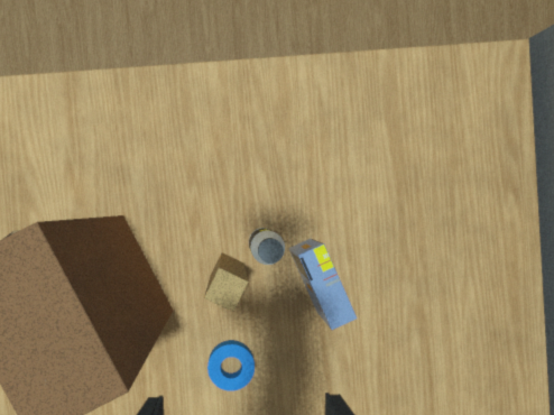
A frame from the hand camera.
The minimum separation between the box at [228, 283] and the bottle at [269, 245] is 0.8 in.
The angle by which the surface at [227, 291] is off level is 0 deg.
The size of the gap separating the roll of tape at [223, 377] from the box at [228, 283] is 3.2 in.
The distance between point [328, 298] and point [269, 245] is 4.4 in.
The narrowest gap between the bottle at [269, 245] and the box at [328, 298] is 0.7 in.
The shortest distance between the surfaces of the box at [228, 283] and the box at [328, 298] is 2.8 in.
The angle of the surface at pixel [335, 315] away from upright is 90 deg.
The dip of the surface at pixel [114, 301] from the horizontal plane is 90 deg.
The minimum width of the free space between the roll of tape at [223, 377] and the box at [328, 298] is 4.5 in.
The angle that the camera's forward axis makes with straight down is 7 deg.
